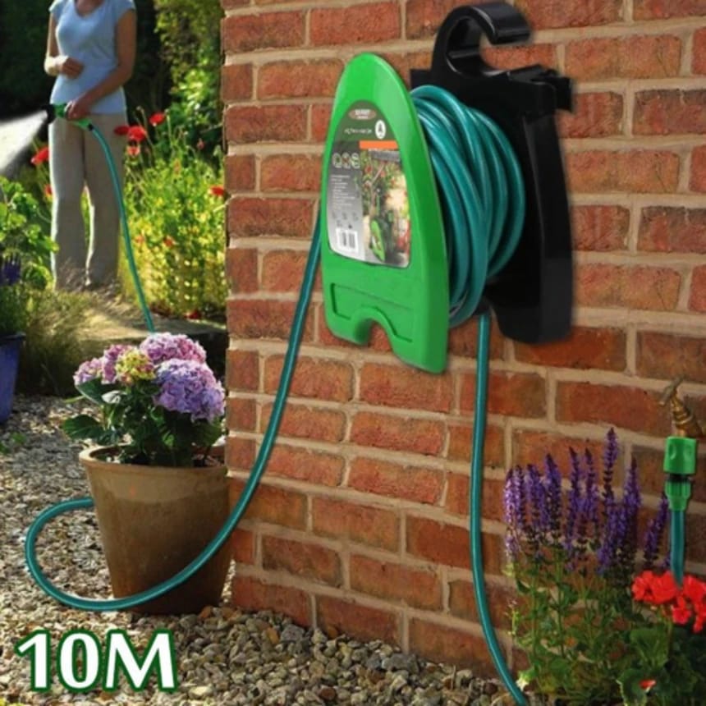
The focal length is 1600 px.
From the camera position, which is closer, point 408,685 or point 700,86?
point 700,86

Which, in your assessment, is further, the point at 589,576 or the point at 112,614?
the point at 112,614

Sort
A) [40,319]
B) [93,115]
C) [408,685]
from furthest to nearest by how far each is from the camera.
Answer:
[93,115] > [40,319] > [408,685]

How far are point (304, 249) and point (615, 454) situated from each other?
34.0 inches

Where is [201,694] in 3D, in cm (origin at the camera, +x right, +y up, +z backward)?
(-30, -68, -316)

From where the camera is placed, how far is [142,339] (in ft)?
21.2

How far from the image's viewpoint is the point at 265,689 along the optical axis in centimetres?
314

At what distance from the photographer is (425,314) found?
2557mm

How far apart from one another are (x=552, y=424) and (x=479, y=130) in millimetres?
567

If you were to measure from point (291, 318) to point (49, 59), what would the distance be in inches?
176

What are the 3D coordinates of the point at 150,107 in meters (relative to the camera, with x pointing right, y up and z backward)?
(-1.73, 2.09, -13.62)

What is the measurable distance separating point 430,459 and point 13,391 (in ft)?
10.1

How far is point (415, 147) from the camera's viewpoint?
8.30ft

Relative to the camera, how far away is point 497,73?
2.72 m

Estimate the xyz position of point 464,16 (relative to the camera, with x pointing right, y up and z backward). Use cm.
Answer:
(19, 58, -276)

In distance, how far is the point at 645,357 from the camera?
274 centimetres

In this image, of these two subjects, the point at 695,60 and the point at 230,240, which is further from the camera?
the point at 230,240

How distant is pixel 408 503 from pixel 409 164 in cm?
86

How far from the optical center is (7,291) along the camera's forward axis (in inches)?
233

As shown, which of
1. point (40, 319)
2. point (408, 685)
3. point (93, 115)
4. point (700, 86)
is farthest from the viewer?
point (93, 115)

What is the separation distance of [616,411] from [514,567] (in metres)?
0.33

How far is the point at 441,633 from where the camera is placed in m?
3.15

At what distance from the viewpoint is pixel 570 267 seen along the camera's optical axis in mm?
2766
